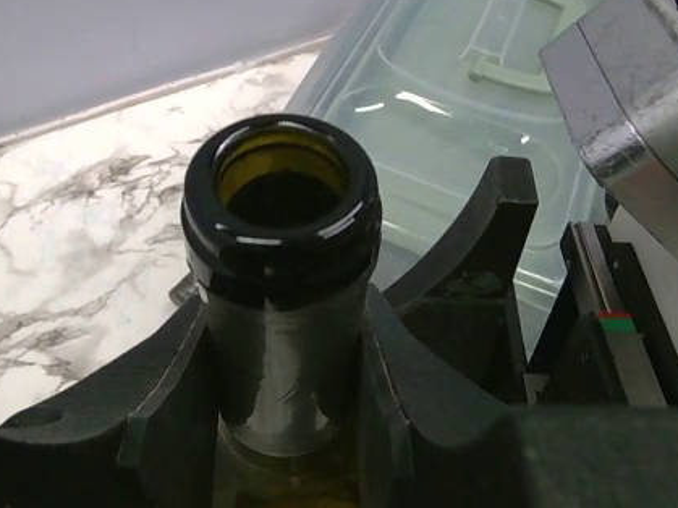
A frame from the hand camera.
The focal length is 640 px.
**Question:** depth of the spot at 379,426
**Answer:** Around 0.070 meters.

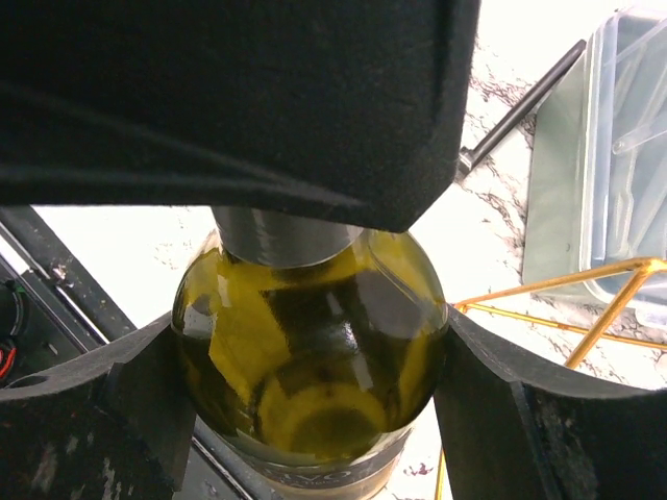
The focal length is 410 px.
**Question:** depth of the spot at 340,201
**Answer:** Around 0.047 meters.

